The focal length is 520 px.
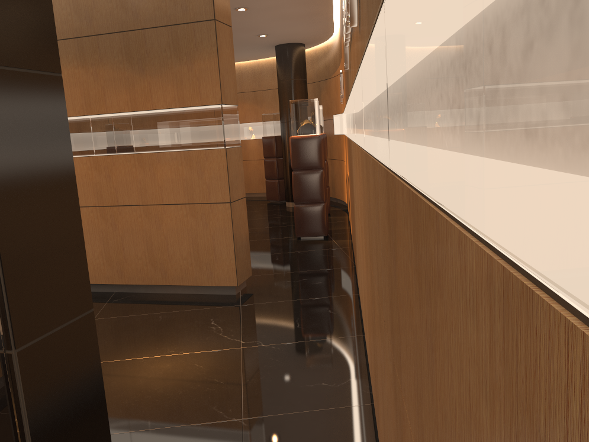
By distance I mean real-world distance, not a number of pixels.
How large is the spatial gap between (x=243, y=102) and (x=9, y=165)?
1167 cm

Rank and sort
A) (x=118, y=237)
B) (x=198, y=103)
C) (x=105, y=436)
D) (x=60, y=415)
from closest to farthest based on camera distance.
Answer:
(x=60, y=415)
(x=105, y=436)
(x=198, y=103)
(x=118, y=237)

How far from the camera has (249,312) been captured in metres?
4.67

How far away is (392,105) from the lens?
3.91ft

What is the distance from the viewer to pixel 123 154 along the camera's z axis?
521 cm

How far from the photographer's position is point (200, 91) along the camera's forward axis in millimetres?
4883

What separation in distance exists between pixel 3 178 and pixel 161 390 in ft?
6.84

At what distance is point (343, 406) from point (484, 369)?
2.69 metres

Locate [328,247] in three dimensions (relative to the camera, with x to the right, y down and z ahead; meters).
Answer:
(0.46, 0.35, 7.09)

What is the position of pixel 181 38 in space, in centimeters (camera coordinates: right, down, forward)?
(-104, -168, 484)

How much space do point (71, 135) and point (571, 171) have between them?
5658 millimetres

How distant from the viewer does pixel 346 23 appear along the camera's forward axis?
2.95 metres

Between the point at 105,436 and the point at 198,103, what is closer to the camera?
the point at 105,436

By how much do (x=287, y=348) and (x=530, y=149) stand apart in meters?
3.64

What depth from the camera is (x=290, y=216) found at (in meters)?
9.83

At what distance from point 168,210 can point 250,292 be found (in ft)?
3.77

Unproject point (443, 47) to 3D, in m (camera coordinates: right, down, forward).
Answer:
(0.17, -0.20, 0.61)

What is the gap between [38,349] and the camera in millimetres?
1743

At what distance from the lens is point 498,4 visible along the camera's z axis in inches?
15.7

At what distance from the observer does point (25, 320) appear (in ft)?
5.55

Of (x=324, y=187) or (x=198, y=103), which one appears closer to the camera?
(x=198, y=103)

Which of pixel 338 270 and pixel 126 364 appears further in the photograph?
pixel 338 270

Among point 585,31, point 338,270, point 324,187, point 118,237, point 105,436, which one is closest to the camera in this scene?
point 585,31
